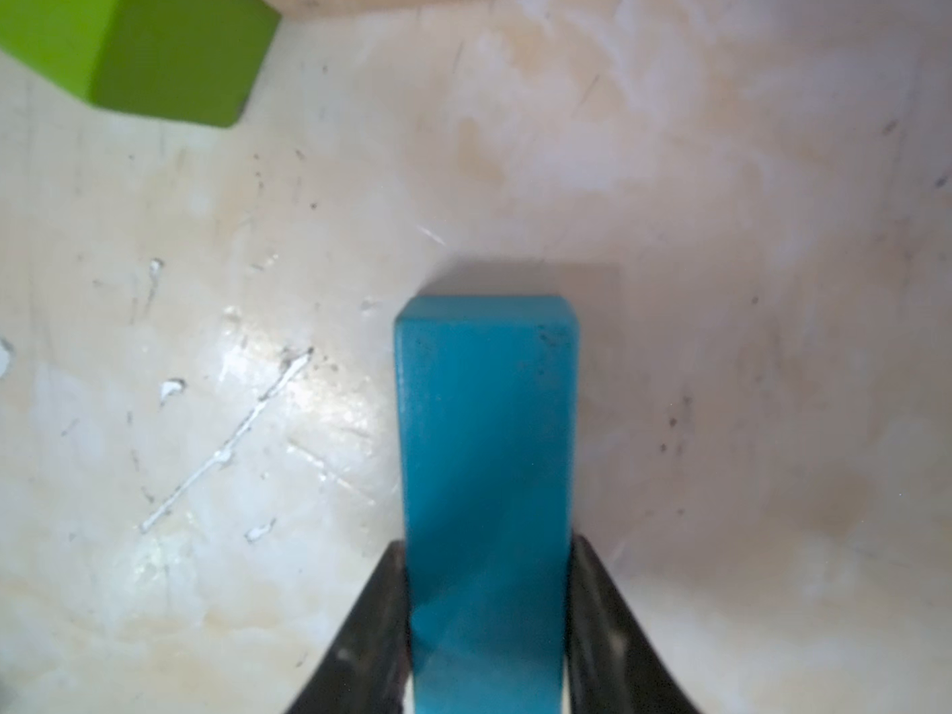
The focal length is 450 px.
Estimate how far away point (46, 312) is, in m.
0.09
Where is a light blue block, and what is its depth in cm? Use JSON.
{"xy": [485, 353], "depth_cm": 7.2}
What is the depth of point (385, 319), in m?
0.09
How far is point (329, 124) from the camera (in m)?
0.08
